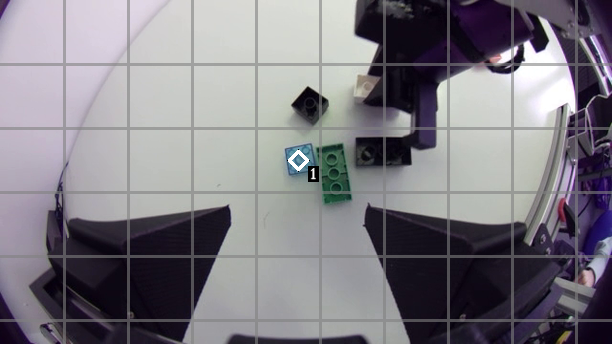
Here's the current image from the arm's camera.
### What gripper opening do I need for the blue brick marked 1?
about 31 millimetres

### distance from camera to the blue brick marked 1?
about 241 millimetres

